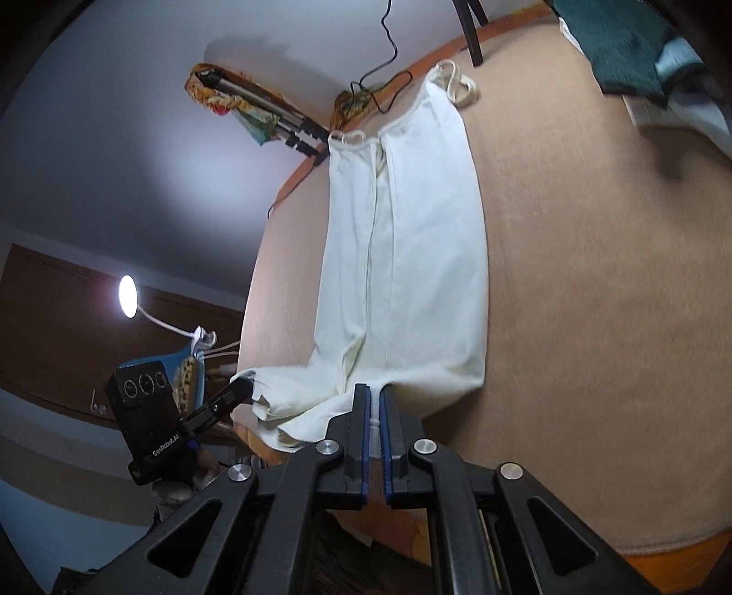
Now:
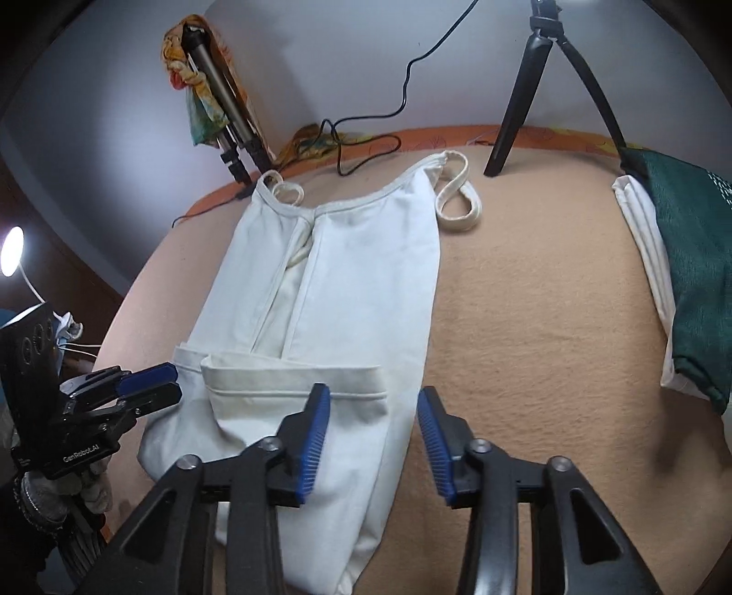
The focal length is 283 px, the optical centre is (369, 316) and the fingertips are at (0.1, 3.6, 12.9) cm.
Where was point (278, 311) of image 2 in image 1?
[382, 202]
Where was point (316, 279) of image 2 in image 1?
[398, 170]
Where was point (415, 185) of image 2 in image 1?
[428, 91]
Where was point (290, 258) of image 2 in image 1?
[376, 169]
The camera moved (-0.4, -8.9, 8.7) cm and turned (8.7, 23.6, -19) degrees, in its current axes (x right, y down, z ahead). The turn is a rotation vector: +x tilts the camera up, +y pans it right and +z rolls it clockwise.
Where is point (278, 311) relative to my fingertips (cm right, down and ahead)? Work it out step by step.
Same point in image 1: (382, 202)
Lens distortion: too large to triangulate
Depth: about 20.3 cm
Right of the camera: about -6.8 cm
Down from the camera: about -0.4 cm
Offset = (right, down, depth) - fingertips = (-6.8, -0.4, 20.3) - (0.1, 3.6, 12.9) = (-6.9, -4.0, 7.4) cm
Would the fingertips close on that exact spot? no
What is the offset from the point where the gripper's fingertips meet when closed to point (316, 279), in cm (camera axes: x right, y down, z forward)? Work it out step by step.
Same point in image 1: (398, 170)
Lens distortion: too large to triangulate
Depth: about 20.5 cm
Right of the camera = (x - centre x) * depth / focal length = (316 - 369) * 20.5 / 283 = -3.8 cm
Down from the camera = (y - centre y) * depth / focal length = (279 - 316) * 20.5 / 283 = -2.7 cm
Offset = (right, down, depth) - fingertips = (-3.8, -2.7, 20.5) - (0.1, 3.6, 12.9) = (-3.9, -6.3, 7.6) cm
Would the fingertips close on that exact spot? no
